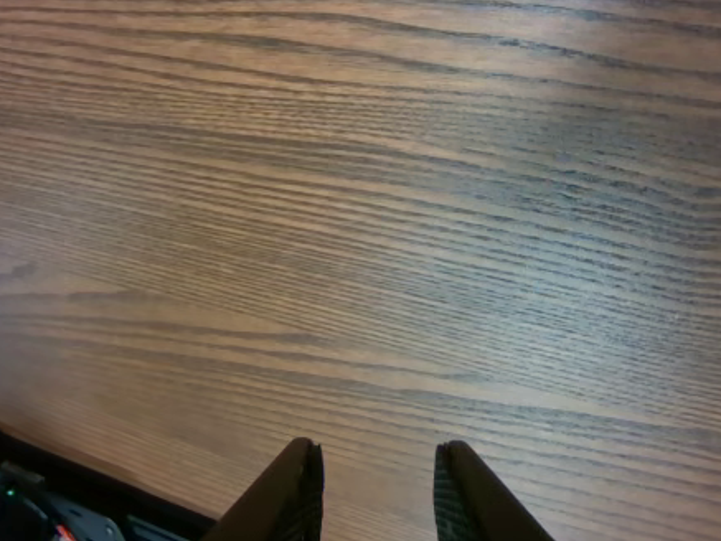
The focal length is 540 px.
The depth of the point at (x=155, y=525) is 15.4 inches.
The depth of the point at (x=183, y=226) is 9.3 inches.
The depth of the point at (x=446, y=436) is 9.4 inches.
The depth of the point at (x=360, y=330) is 8.9 inches.
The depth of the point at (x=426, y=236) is 7.4 inches.
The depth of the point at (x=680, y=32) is 5.0 inches.
